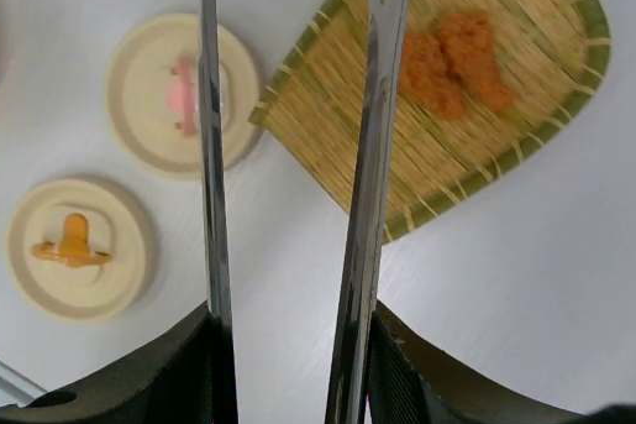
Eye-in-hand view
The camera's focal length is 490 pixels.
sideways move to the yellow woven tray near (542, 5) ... 160 millimetres to the right
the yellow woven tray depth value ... 310 millimetres
